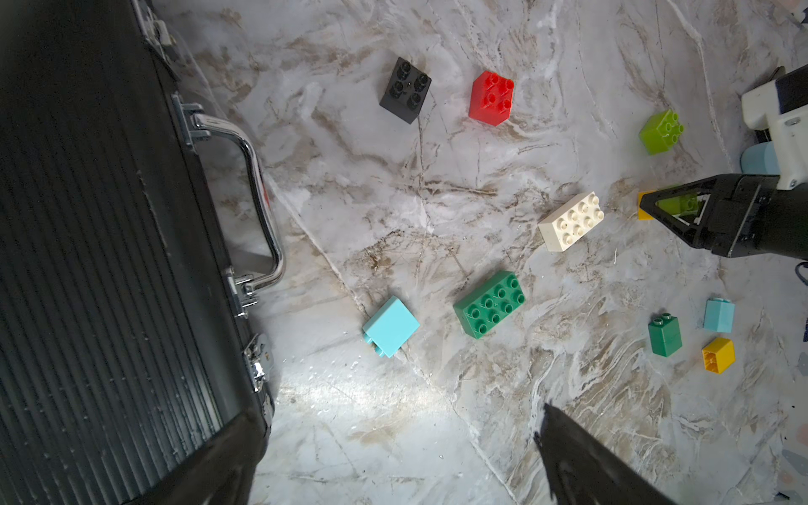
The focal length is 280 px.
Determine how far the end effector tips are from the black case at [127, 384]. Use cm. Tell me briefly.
The fingertips are 15.0 centimeters from the black case at [127, 384].
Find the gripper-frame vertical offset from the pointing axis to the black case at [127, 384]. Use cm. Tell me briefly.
Shift 3.1 centimeters down.
